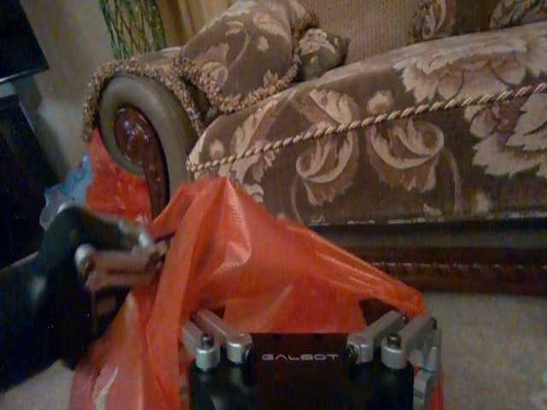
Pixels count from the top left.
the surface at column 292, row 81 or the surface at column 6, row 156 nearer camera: the surface at column 292, row 81
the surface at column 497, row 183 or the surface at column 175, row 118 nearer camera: the surface at column 497, row 183
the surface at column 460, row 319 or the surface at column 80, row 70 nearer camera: the surface at column 460, row 319
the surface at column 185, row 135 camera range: 0.79 m
